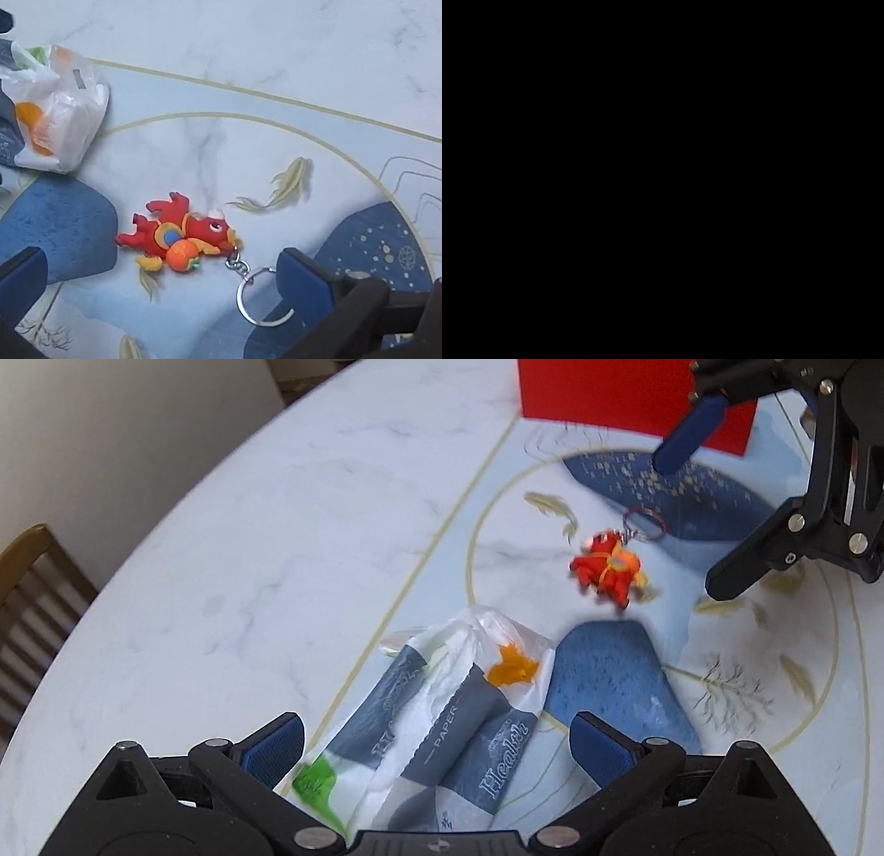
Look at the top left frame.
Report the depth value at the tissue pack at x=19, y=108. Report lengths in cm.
Somewhere near 19.4 cm.
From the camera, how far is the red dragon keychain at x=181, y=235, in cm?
The depth is 19.5 cm.
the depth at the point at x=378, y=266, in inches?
Estimated at 8.1 in.
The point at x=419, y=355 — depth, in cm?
It's about 6.2 cm away.
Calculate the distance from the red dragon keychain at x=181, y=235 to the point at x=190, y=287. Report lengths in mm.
~26 mm
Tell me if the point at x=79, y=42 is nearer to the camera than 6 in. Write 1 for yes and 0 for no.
0
